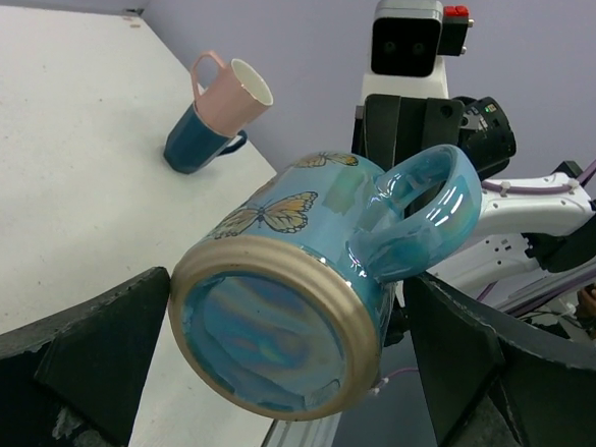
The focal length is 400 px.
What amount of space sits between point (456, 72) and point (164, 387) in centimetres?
71.4

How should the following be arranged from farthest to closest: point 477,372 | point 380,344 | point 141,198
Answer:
1. point 141,198
2. point 380,344
3. point 477,372

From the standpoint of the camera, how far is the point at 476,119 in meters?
0.268

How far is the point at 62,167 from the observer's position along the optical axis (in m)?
0.507

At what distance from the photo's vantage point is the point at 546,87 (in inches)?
27.60

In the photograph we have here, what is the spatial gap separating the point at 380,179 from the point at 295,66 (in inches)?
29.60

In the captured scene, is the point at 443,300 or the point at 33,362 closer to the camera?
the point at 33,362

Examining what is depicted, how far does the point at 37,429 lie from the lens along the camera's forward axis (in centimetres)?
7.6

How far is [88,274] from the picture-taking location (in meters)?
0.450

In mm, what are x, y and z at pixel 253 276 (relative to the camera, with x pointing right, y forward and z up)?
(-14, 123, -16)

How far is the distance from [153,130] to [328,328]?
2.081ft

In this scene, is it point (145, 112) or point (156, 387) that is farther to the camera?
point (145, 112)

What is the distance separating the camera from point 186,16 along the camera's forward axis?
88.7 cm

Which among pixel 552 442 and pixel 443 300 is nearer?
pixel 552 442

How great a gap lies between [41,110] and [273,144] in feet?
1.613

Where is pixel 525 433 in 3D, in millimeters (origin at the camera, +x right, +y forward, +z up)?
(39, 66, -36)

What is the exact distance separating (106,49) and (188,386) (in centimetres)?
59.7

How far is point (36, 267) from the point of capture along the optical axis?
1.362ft

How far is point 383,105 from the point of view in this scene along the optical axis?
248 mm

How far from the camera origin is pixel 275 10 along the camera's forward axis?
81.8cm

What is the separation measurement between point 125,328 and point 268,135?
0.846 meters

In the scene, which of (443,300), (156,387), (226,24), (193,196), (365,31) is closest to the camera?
(443,300)

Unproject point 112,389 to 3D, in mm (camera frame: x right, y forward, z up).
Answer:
(-50, 106, -44)
